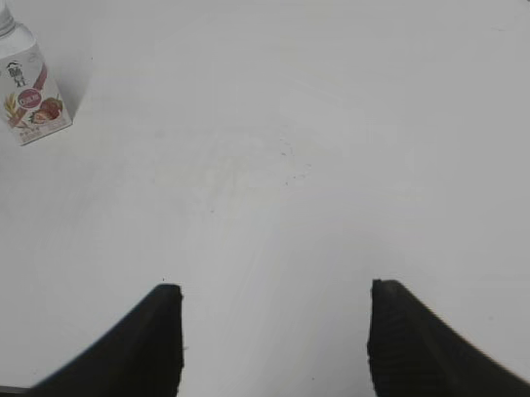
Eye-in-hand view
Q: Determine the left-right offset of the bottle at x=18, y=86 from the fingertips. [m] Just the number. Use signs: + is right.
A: -0.210
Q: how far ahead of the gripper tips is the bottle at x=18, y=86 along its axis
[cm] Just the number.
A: 31.6
